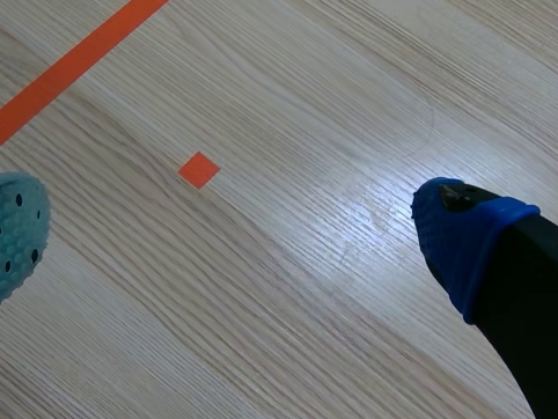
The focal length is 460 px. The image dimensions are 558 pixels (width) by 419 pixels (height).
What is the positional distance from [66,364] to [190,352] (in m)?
0.07

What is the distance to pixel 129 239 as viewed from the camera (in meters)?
0.28

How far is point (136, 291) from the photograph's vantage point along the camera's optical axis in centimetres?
26.9

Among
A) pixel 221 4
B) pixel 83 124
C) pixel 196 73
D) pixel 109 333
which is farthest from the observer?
pixel 221 4

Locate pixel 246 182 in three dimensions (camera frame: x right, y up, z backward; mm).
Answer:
(-22, 18, -298)

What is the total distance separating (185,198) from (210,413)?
126 millimetres

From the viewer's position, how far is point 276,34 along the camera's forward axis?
13.20 inches

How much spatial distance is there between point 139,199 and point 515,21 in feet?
1.11

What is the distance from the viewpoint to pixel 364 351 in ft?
0.91

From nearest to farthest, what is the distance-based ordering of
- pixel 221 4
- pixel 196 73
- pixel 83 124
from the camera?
pixel 83 124 → pixel 196 73 → pixel 221 4

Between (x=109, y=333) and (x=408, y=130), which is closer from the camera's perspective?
(x=109, y=333)

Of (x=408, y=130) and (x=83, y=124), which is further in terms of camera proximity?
(x=408, y=130)

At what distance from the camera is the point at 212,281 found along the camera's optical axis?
0.28 m

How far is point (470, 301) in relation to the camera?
0.314 feet

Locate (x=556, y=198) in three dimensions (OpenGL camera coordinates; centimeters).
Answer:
(20.1, 0.8, -32.8)

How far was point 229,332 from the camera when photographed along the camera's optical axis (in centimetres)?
27.0

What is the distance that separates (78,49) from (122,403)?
0.760 ft

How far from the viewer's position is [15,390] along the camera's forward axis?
24.5 centimetres

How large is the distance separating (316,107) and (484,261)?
0.813 ft

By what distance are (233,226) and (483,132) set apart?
0.20m

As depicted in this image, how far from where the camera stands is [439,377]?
0.28 meters

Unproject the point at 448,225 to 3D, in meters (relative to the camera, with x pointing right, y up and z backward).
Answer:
(0.037, -0.003, -0.099)

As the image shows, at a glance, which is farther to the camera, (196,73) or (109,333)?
(196,73)
